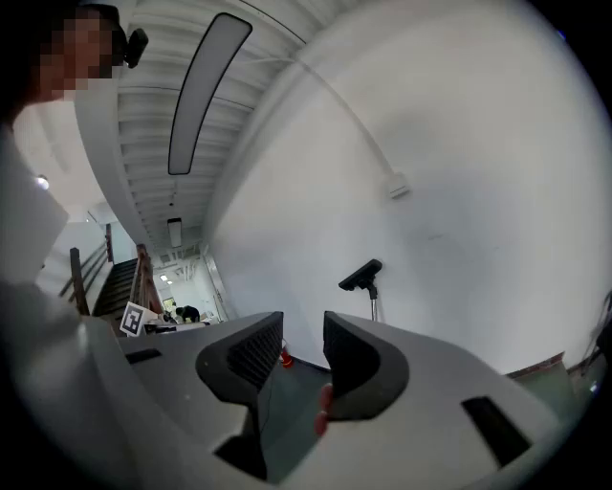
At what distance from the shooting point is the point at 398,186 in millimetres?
522

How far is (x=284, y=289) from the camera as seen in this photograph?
4.162 feet

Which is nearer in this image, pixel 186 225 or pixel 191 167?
pixel 191 167

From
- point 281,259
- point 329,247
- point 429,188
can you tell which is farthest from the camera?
point 281,259

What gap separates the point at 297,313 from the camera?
122.1cm

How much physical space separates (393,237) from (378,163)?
1.175ft

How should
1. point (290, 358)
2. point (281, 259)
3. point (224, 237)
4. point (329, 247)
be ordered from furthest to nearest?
1. point (224, 237)
2. point (290, 358)
3. point (281, 259)
4. point (329, 247)

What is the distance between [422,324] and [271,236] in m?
1.22

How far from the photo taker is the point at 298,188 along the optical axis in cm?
92.0

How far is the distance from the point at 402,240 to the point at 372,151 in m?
0.44

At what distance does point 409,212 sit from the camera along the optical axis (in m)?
0.55

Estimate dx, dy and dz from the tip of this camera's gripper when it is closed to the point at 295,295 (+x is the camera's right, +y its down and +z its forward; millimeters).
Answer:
(-83, 390, 1078)

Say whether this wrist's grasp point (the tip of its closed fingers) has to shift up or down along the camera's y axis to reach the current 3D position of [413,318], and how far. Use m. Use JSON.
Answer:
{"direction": "down", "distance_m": 0.341}

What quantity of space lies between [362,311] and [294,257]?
607 mm

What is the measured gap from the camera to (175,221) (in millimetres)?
1663

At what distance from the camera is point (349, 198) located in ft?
2.36

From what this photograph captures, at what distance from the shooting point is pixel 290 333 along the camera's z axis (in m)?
1.39

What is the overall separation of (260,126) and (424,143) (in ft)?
4.04

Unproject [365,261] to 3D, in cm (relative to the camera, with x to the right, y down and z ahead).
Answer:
(32.1, 10.0, 73.6)

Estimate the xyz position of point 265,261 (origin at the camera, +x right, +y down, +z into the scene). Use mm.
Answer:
(-394, 183, 1378)

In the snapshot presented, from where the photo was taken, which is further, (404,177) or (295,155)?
(295,155)

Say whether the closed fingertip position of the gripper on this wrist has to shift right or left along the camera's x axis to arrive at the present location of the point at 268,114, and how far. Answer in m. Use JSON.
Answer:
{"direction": "left", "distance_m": 0.304}

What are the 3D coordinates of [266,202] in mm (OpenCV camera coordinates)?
(-333, -344, 1175)

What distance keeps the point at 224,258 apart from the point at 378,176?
243.5 cm

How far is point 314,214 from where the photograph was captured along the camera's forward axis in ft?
2.92

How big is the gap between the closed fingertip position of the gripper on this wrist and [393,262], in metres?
0.69
